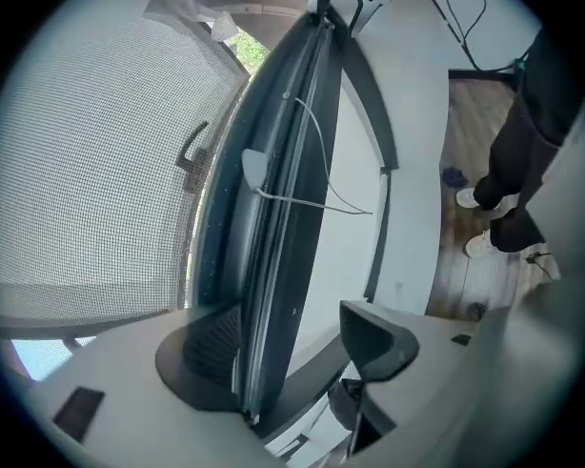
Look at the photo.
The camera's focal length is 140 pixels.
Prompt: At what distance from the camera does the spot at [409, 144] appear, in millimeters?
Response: 589

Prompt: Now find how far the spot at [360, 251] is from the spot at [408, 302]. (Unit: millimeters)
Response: 454

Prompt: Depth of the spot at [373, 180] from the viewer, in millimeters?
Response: 711

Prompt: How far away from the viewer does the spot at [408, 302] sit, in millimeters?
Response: 631

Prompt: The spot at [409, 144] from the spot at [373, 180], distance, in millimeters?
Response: 313

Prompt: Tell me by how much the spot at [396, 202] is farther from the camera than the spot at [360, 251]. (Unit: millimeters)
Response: 119

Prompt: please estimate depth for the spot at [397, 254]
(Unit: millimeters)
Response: 702

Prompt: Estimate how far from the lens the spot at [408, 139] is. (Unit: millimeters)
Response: 565

